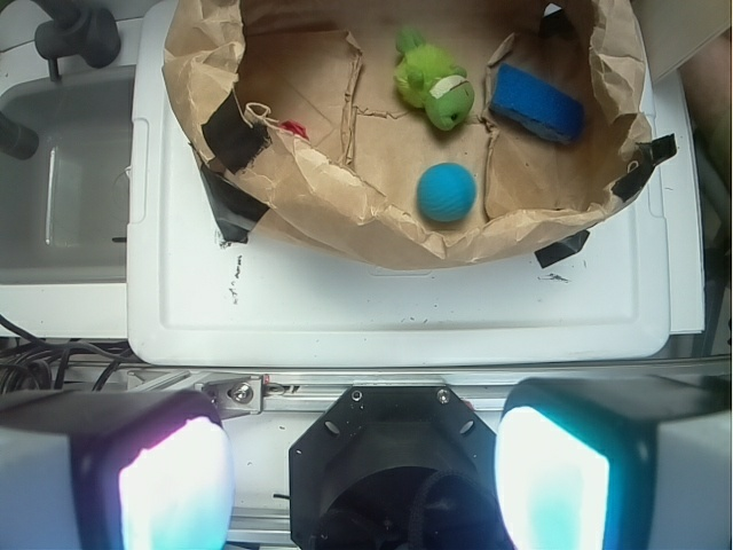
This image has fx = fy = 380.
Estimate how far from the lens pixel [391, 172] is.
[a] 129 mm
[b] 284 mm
b
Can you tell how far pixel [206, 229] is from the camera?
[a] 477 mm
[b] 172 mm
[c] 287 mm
c
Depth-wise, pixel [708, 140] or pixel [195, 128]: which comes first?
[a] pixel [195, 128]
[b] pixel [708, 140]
a
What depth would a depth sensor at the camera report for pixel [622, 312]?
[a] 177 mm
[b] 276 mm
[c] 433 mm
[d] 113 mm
b
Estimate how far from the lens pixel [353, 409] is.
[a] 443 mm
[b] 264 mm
b
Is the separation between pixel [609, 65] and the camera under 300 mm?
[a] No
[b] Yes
b
